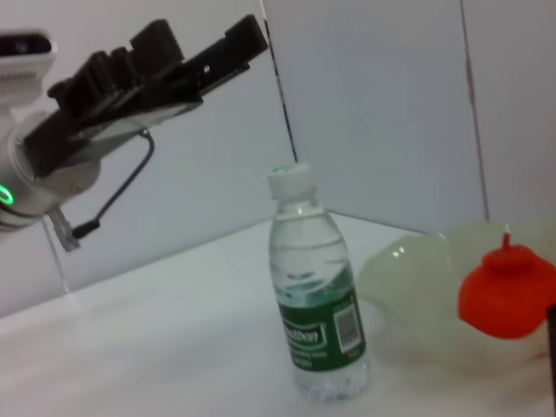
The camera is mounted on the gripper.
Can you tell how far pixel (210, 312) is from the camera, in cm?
64 cm.
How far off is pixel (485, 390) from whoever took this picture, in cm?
40 cm.
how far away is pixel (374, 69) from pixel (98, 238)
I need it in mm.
467 mm.
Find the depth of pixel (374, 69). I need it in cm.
71 cm.
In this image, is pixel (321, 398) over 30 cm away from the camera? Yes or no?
Yes.
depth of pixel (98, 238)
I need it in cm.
85 cm.
